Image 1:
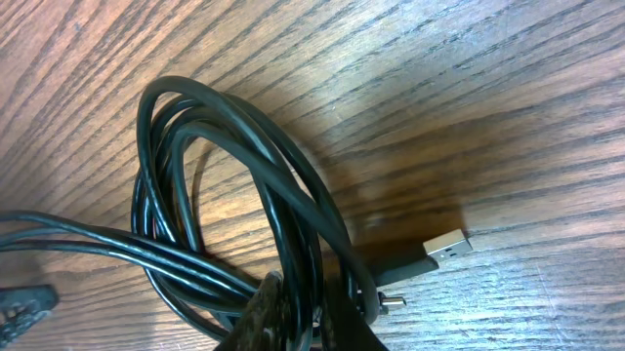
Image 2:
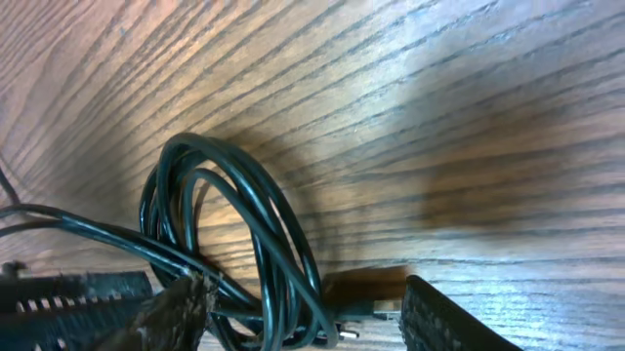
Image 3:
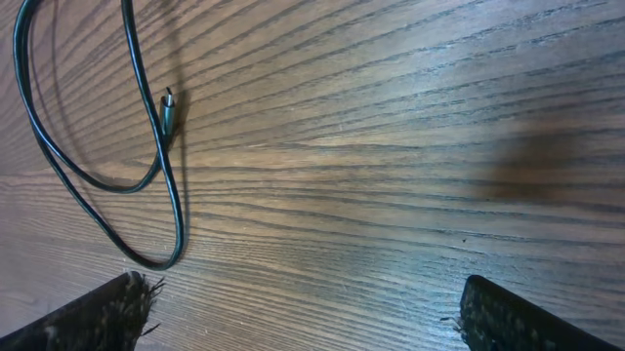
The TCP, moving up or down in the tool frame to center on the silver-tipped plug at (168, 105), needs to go 30 mm up.
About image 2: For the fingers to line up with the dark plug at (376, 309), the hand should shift 28 mm to the right.
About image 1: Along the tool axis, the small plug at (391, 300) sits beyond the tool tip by 19 mm.
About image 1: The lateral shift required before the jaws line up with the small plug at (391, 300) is 31 mm to the right.
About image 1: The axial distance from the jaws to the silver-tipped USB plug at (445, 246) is 15 mm.
